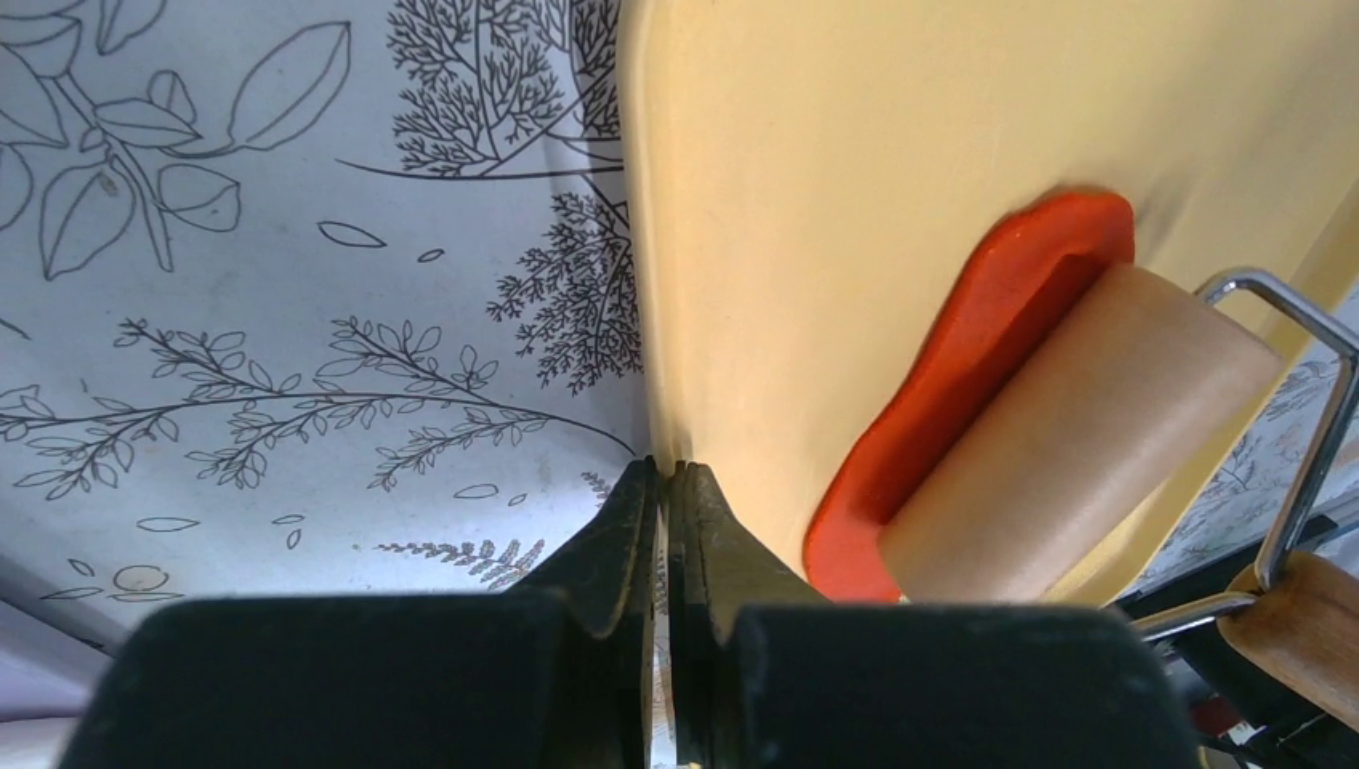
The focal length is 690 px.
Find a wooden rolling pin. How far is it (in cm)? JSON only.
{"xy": [1148, 367], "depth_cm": 14.8}
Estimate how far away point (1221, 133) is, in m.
0.157
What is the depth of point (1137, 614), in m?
0.392
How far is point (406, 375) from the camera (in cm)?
11.6
